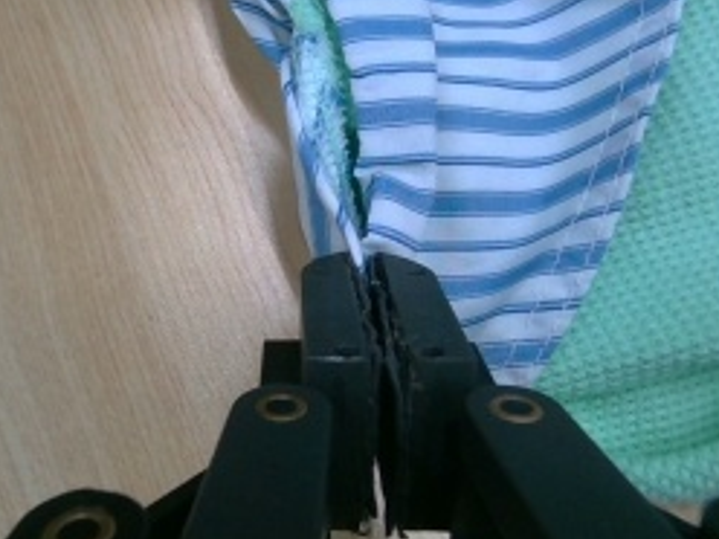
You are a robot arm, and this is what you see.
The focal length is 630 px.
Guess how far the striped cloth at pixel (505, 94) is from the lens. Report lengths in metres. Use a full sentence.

From the lens, the striped cloth at pixel (505, 94) is about 0.124 metres away.

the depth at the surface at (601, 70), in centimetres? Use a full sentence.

The range from the camera to the surface at (601, 70) is 12.4 centimetres.

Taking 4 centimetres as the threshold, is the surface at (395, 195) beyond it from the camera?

Yes.

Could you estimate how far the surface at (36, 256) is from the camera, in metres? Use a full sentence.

The distance between the lens and the surface at (36, 256) is 0.119 metres.

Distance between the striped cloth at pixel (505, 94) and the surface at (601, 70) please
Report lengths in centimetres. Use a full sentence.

The estimated distance from the surface at (601, 70) to the striped cloth at pixel (505, 94) is 1.8 centimetres.

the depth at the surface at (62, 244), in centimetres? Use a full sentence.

Looking through the camera, the surface at (62, 244) is about 12.1 centimetres away.

